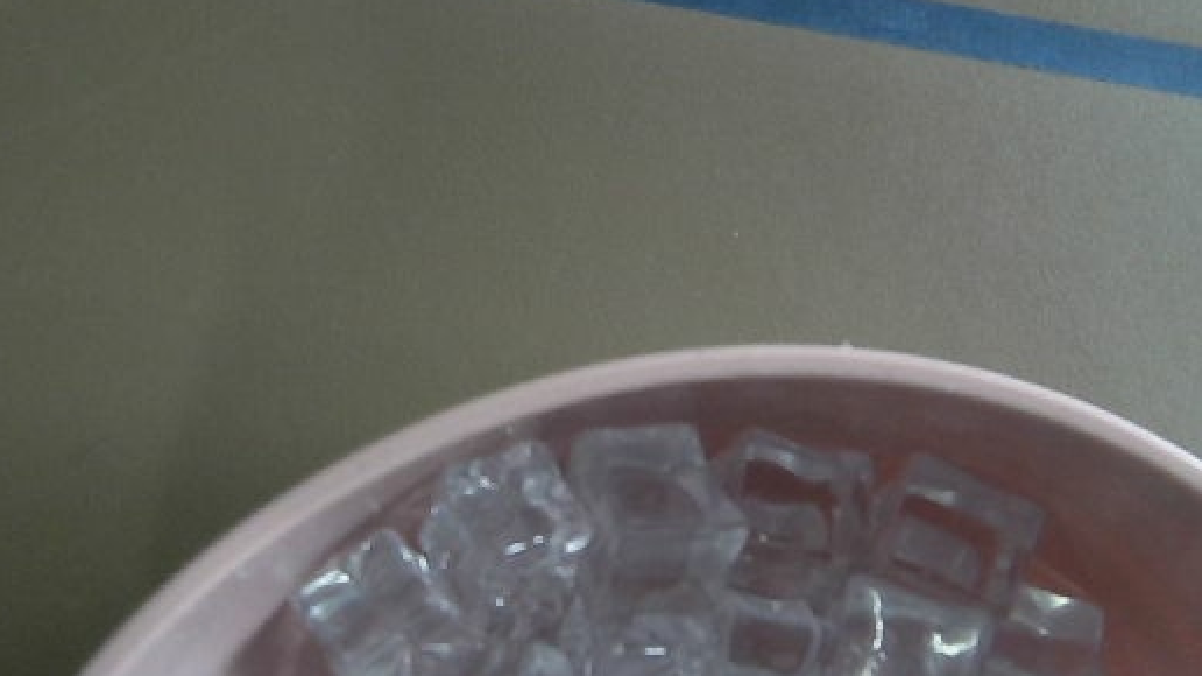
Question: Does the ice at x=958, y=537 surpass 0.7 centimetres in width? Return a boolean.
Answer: True

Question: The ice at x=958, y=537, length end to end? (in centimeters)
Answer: 2.6 centimetres.

